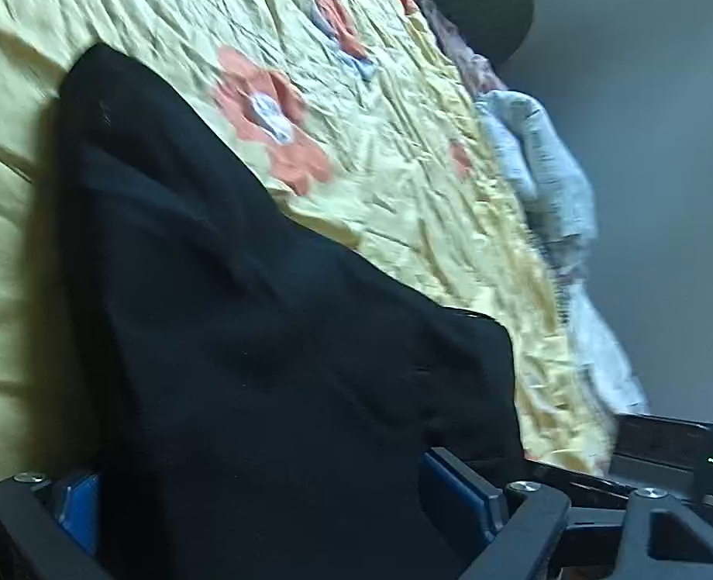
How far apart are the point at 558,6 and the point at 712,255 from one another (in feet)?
3.87

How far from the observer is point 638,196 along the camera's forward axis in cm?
196.9

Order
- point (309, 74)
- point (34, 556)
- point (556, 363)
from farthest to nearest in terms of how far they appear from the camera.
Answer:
point (556, 363), point (309, 74), point (34, 556)

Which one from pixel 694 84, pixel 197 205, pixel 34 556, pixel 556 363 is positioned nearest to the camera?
pixel 34 556

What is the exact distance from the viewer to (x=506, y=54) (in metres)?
2.17

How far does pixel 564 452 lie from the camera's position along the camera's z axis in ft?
1.90

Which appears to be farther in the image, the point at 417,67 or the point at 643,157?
the point at 643,157

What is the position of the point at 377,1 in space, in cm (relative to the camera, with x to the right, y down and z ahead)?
(3.6, -38.9, 71.7)

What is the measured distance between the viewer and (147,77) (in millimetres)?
180

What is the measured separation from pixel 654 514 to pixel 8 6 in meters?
0.24

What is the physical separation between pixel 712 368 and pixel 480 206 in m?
1.63

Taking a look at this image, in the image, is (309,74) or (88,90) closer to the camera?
(88,90)

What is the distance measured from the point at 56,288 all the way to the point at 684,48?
8.049 feet

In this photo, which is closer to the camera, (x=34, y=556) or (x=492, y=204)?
(x=34, y=556)

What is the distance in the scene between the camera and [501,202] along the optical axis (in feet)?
2.59

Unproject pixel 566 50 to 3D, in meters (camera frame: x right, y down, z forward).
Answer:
(0.886, -0.987, 2.140)

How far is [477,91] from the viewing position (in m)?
1.30

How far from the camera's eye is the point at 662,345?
74.30 inches

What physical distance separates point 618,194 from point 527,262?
1.48m

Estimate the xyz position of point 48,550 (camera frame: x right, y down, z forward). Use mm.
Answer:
(-44, 37, 68)

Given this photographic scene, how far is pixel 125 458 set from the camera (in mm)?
128

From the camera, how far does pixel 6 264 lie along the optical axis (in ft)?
0.43

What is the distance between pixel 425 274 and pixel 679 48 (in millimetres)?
2178
